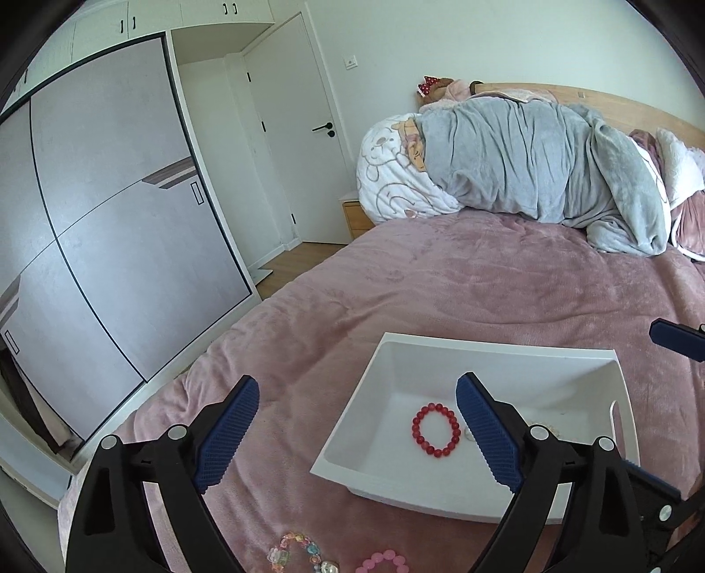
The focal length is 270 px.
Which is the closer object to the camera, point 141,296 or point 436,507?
point 436,507

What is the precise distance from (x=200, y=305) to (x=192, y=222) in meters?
0.497

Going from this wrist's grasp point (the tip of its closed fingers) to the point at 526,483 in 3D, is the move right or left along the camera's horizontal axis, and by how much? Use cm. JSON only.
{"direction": "right", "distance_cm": 4.5}

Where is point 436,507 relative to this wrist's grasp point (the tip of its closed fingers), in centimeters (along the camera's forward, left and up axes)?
(1.5, -5.8, -11.0)

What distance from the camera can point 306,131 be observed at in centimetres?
174.6

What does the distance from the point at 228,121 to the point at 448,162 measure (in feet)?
6.673

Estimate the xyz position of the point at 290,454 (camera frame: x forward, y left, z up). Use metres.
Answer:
(0.296, 0.081, -0.188)

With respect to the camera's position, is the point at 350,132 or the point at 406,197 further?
the point at 350,132

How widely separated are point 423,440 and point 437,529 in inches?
4.49

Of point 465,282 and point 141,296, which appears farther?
point 141,296

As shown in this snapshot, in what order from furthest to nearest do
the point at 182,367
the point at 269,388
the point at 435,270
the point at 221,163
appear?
the point at 221,163 → the point at 182,367 → the point at 435,270 → the point at 269,388

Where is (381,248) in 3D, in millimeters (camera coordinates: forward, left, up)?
(688, -68, 143)

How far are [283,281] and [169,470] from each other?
6.723 ft

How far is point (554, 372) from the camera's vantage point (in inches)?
9.23

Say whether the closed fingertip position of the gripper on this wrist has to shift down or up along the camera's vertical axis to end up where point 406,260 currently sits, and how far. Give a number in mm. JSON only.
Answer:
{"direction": "up", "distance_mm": 138}

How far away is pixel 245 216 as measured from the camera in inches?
84.53

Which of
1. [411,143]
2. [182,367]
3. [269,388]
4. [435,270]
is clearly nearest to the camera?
[269,388]

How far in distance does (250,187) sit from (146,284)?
53.10 inches

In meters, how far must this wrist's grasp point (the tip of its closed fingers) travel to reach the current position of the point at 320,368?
0.293

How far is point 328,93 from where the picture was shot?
4.698ft

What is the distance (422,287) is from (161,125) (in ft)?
5.246

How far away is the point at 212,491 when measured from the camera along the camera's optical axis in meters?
0.254

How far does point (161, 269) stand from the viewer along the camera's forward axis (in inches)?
47.16

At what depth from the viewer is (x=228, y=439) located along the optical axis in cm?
7.9

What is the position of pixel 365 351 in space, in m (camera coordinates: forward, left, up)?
(0.426, -0.015, -0.074)

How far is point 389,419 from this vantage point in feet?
1.070

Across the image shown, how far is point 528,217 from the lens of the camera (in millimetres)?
740
